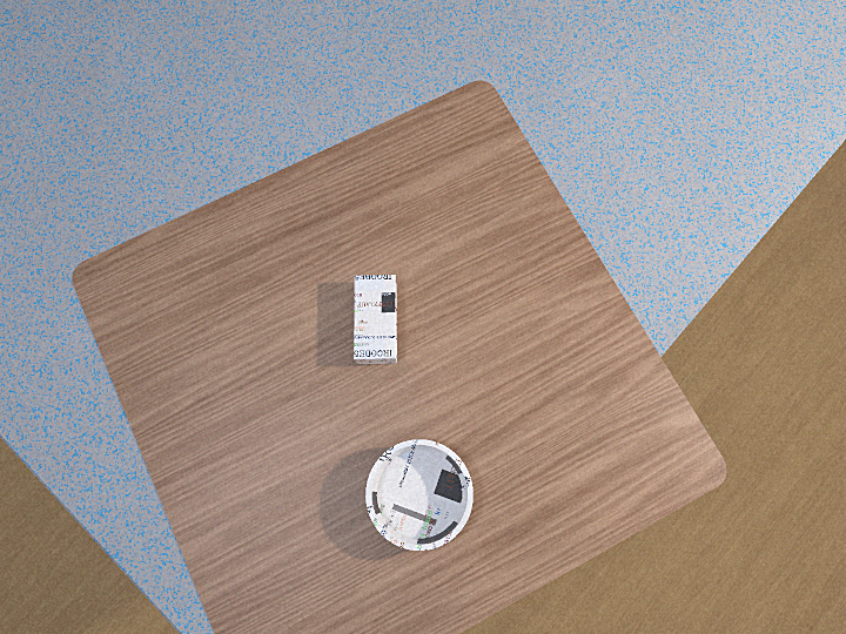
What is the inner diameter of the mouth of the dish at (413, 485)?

Approx. 6 centimeters.

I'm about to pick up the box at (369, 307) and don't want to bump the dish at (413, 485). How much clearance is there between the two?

Approx. 5 centimeters.

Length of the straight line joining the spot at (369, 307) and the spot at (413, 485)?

Approx. 12 centimeters.

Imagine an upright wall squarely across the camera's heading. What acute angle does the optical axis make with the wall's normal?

Approx. 76°.

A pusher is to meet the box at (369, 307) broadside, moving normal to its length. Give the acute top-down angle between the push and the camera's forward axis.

Approx. 89°.

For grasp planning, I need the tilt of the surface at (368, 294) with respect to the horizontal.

Approx. 0°.

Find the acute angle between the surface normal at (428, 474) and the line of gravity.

Approx. 0°.

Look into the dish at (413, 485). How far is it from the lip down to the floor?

Approx. 2 centimeters.

